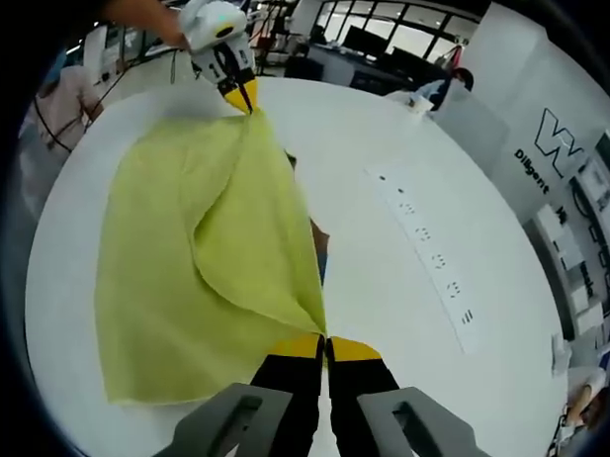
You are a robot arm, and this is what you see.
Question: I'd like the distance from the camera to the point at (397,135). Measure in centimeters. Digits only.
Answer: 42.7

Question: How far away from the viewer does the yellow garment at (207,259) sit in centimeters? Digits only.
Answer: 14.5

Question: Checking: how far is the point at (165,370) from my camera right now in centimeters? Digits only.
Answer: 9.8

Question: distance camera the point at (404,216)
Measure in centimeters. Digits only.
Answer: 25.4

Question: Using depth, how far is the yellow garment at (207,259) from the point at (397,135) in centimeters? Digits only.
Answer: 47.4

